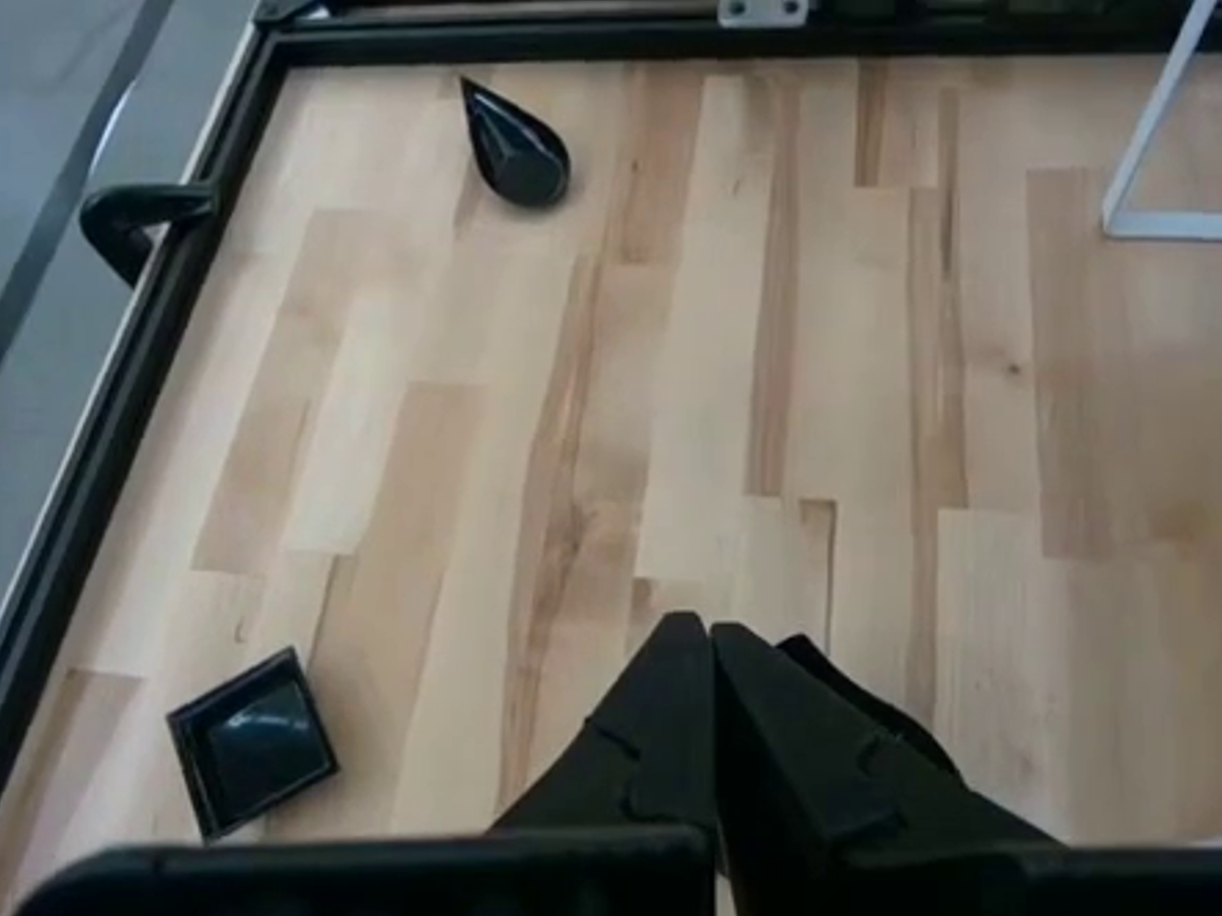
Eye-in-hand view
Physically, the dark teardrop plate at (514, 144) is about 2.7 inches in length.
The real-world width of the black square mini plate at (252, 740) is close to 2.3 inches.
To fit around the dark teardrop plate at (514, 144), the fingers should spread 1.8 inches.
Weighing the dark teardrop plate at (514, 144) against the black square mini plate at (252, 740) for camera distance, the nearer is the black square mini plate.
